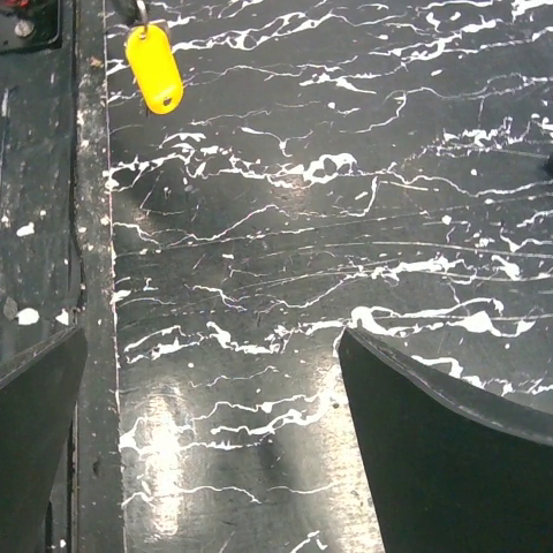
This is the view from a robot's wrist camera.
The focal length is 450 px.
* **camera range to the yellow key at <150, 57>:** 22.1 centimetres
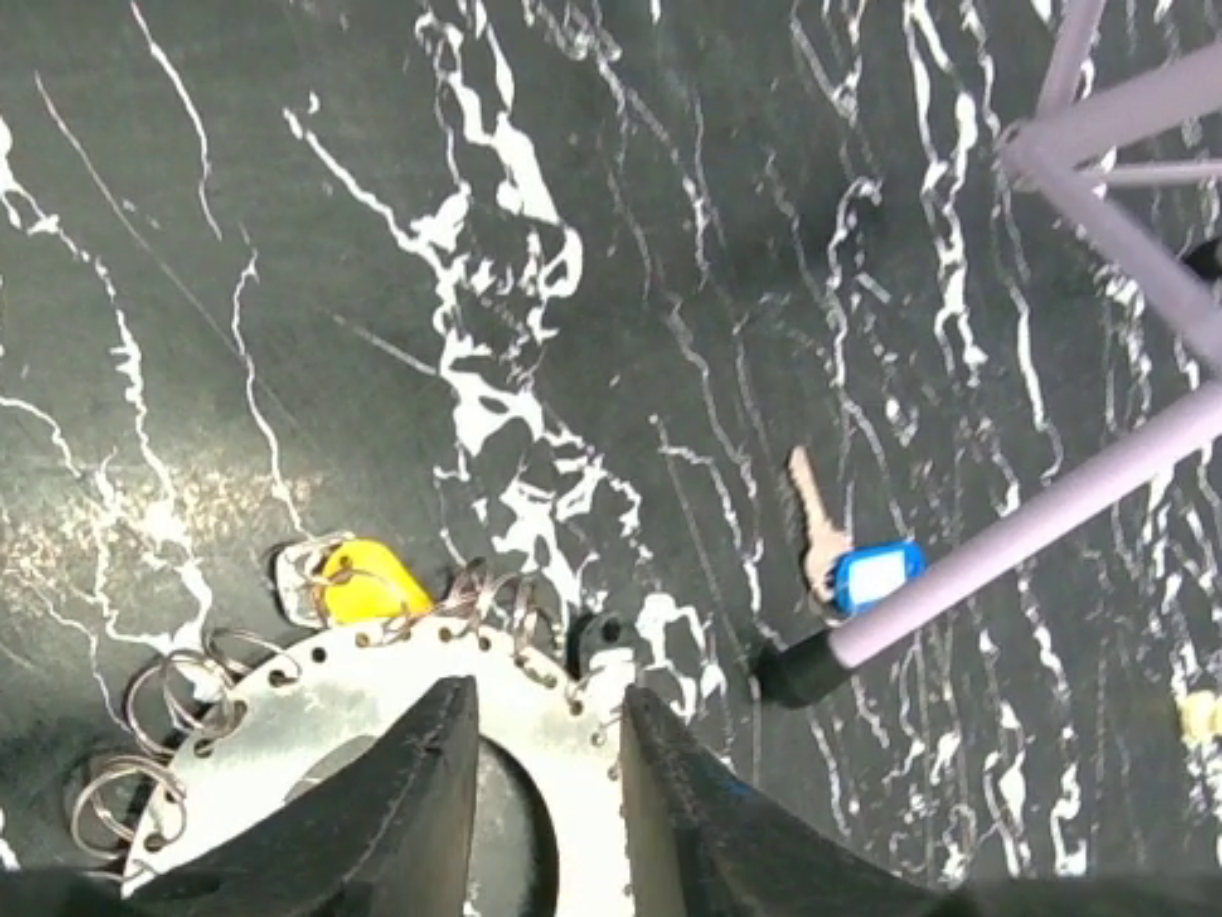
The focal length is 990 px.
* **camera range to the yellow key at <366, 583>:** 24.9 centimetres
